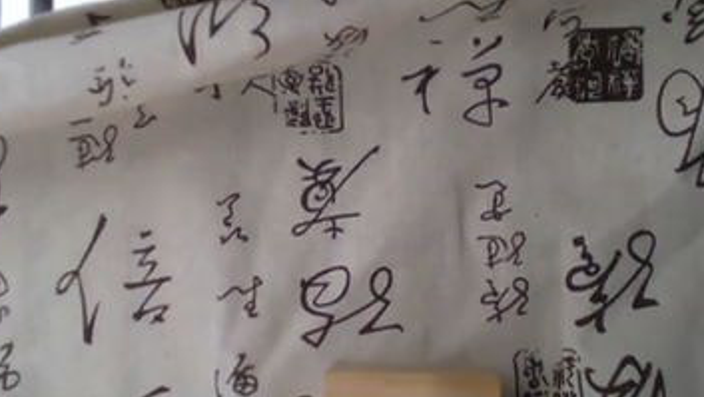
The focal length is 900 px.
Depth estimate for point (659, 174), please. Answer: 0.358 metres
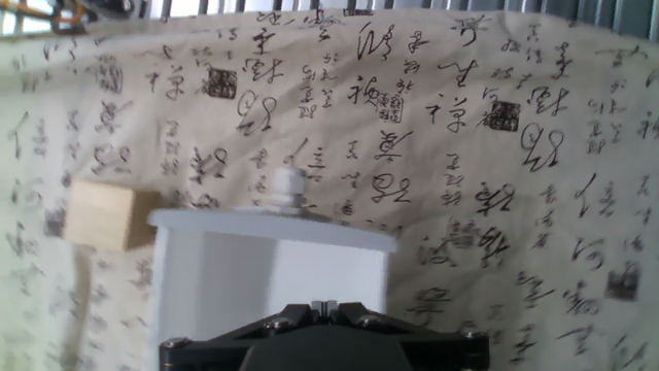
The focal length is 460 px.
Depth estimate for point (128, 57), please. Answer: 0.458 metres
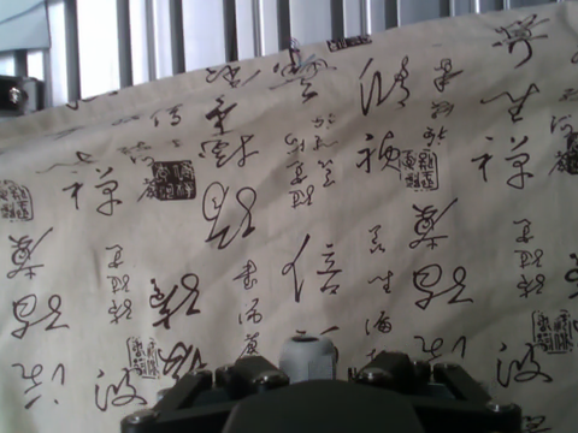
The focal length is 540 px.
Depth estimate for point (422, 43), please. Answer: 0.359 metres
